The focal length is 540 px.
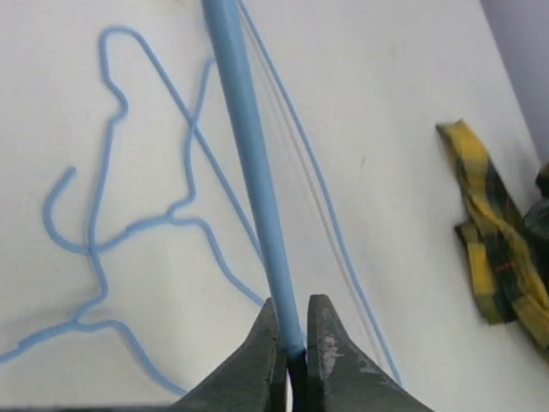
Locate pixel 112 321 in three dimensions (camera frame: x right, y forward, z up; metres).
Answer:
(-0.098, 0.331, -0.071)

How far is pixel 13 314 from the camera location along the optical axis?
30.3 centimetres

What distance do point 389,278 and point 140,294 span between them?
23.3 centimetres

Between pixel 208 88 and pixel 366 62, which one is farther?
pixel 366 62

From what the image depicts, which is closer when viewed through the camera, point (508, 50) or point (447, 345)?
point (447, 345)

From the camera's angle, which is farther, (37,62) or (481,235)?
(481,235)

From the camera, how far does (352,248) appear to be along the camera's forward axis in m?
0.470

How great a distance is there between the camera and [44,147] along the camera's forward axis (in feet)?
1.156

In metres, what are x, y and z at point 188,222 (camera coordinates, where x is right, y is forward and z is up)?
(-0.060, 0.387, -0.012)

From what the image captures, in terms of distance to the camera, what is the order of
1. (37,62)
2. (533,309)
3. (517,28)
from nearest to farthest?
(37,62), (533,309), (517,28)

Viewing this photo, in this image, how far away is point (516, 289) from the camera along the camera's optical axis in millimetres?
549

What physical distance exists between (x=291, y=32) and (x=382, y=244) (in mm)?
226

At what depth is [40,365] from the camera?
30.0cm

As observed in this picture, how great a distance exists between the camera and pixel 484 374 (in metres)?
0.505

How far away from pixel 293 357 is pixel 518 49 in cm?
86.2

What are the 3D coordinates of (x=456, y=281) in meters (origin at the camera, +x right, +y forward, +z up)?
(0.186, 0.534, -0.078)

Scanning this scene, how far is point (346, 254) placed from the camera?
463 mm

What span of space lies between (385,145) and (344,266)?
16.0 cm

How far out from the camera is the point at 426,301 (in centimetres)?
49.7

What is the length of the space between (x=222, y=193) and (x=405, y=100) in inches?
11.35

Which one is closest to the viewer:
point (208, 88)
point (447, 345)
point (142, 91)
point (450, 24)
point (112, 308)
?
point (112, 308)

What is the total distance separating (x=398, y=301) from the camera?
0.477 metres

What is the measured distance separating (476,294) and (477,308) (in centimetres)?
1.5
